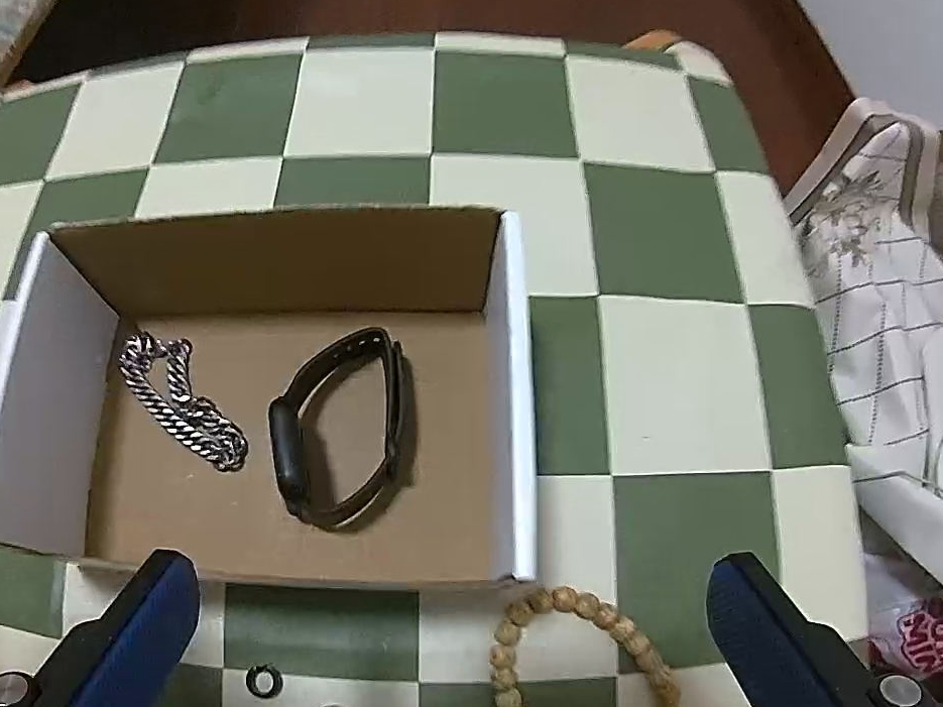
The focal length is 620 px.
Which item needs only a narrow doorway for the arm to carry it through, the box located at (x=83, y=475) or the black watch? The black watch.
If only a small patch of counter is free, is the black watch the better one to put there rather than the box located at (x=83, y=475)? Yes.
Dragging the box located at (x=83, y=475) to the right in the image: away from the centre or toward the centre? Toward the centre.
